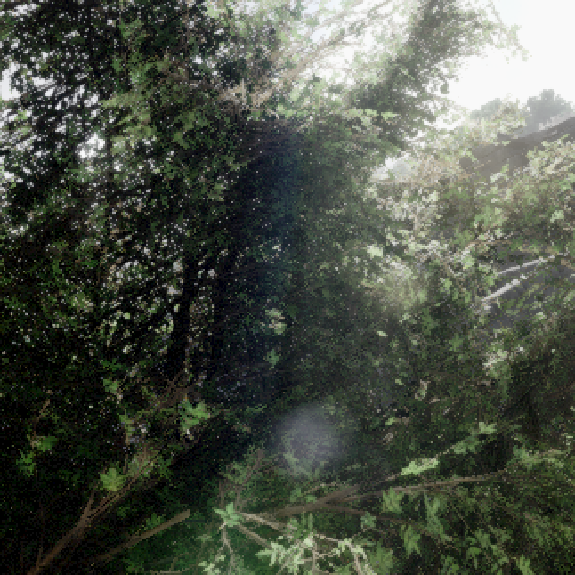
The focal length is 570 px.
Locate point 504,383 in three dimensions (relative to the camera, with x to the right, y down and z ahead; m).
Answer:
(1.01, 0.45, 2.48)

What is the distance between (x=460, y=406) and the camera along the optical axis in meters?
2.70

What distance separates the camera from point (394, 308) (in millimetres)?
5025

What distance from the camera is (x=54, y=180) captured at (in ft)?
13.3

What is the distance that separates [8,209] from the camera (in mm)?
3806

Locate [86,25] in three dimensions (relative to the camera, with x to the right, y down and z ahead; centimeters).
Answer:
(-108, -144, 359)

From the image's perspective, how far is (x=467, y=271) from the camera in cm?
433

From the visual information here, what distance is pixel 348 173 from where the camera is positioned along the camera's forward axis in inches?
126

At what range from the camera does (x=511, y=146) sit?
61.0 ft

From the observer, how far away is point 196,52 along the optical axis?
2424 mm

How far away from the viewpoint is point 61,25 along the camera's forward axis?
3245mm

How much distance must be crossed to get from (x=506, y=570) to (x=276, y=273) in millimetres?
2364

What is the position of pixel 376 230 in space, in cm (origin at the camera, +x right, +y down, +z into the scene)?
(63, -36, 388)
